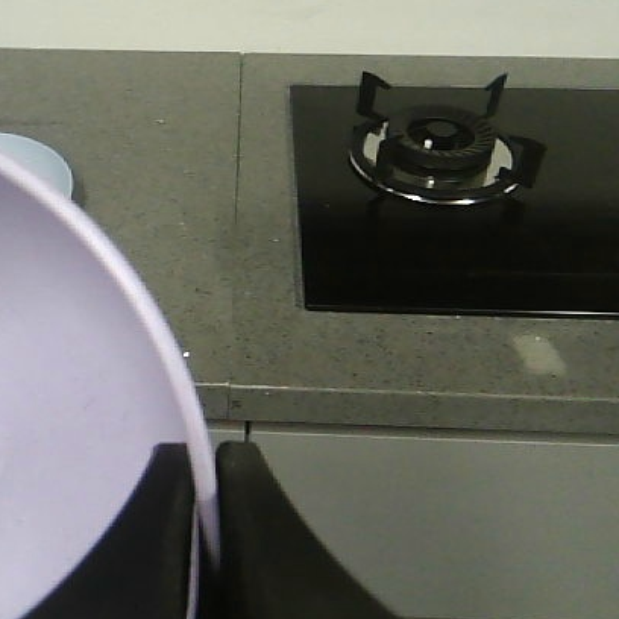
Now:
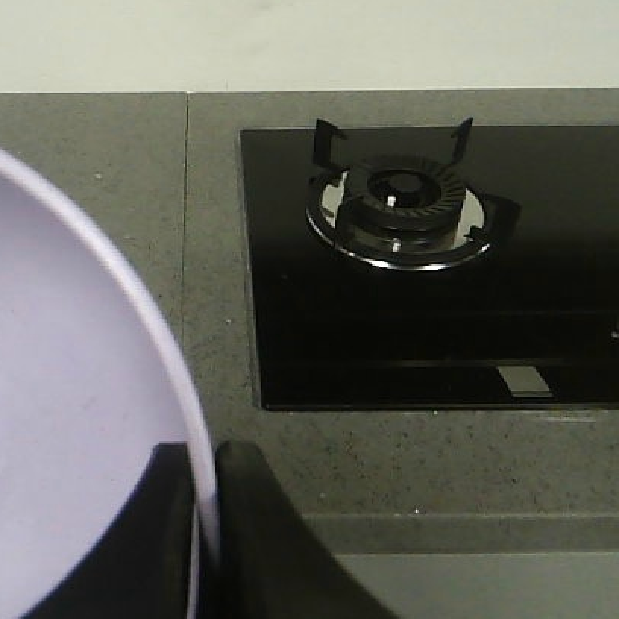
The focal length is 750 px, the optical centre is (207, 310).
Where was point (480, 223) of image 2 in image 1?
[508, 165]
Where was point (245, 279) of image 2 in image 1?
[291, 208]
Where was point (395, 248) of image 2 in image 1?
[429, 184]
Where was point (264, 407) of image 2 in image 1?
[306, 307]
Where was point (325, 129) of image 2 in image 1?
[370, 81]
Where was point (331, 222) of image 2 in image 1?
[372, 162]
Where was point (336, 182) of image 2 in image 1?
[377, 131]
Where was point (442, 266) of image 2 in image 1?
[472, 201]
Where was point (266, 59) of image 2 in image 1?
[316, 23]
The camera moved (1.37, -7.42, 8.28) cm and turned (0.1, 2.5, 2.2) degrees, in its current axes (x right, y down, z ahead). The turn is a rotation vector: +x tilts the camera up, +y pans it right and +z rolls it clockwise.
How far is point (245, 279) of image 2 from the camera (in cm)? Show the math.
Same point in image 1: (291, 208)
Lens distortion: small
With the camera's turn undone = (291, 208) rotated by (-0.1, -2.5, -2.2) degrees = (254, 207)
Parallax in y = 207 - 279 = -72 px
Pixels from centre = 207 - 310 = -103 px
Depth = (focal length × move down - pixels from centre × move ahead) / parallax = (750 × (-7.42) - (-103) × 8.28) / (-72) = (-5565 - (-852.84)) / (-72) = -4712.16 / (-72) = 65.4 cm
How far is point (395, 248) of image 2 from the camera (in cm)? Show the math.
Same point in image 1: (429, 184)
Lens distortion: small
With the camera's turn undone = (429, 184) rotated by (-0.1, -2.5, -2.2) degrees = (389, 179)
Parallax in y = 179 - 248 = -69 px
Pixels from centre = 179 - 310 = -131 px
Depth = (focal length × move down - pixels from centre × move ahead) / parallax = (750 × (-7.42) - (-131) × 8.28) / (-69) = (-5565 - (-1084.68)) / (-69) = -4480.32 / (-69) = 64.9 cm
